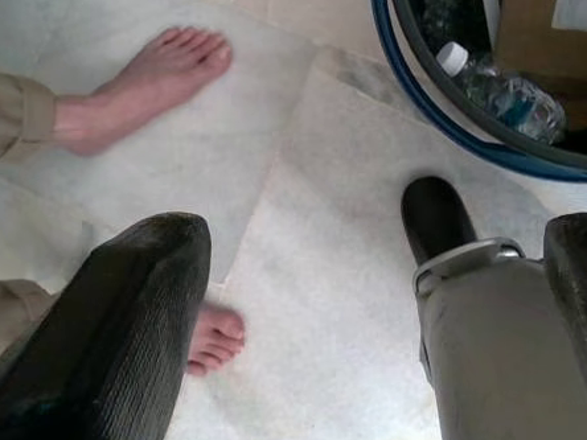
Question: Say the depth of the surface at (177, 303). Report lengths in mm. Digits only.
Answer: 84

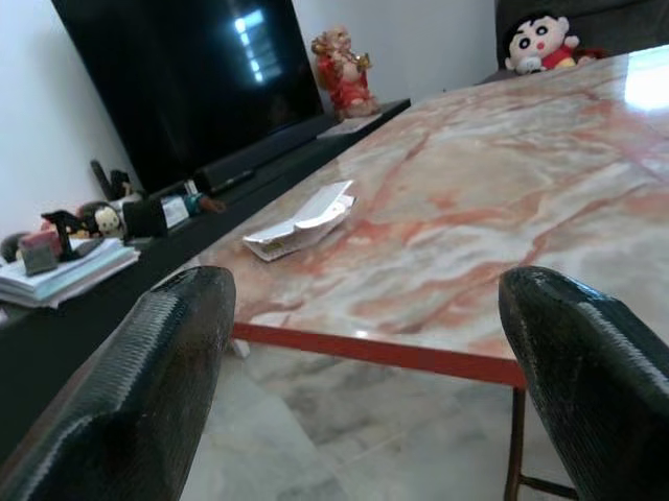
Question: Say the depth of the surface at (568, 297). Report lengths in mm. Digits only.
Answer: 77

